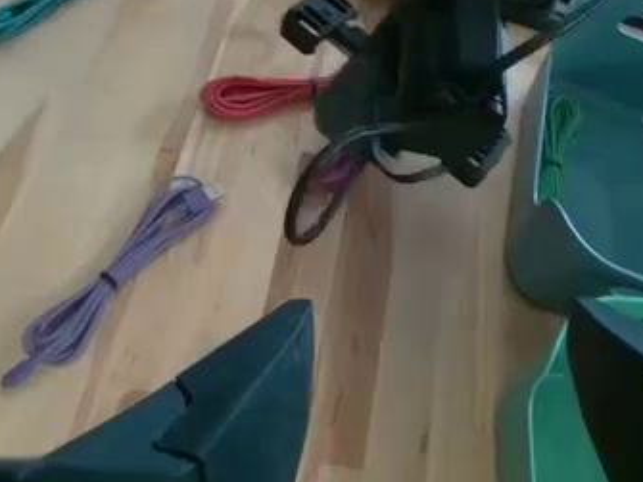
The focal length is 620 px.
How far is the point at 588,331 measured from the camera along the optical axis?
9.5cm

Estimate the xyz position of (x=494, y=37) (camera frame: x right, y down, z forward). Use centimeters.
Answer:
(9.2, -10.8, 31.9)

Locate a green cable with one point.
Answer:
[561,139]

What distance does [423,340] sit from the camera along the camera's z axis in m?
0.467

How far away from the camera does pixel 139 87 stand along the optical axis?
509 mm

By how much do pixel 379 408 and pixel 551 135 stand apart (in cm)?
29.9

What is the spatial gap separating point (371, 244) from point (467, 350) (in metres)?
0.110

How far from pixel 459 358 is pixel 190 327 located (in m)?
0.196

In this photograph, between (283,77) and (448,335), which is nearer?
(448,335)

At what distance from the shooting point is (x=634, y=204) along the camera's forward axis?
1.813 feet

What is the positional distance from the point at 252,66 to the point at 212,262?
0.183 m

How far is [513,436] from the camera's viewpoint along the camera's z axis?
40.9 centimetres

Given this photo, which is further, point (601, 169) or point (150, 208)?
point (601, 169)

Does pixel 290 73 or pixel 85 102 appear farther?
pixel 290 73

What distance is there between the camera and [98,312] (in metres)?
0.427

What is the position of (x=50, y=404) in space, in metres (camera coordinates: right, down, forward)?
(-0.165, 0.100, 0.407)

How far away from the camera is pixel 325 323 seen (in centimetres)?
45.9

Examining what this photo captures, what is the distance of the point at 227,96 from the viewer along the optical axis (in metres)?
0.510
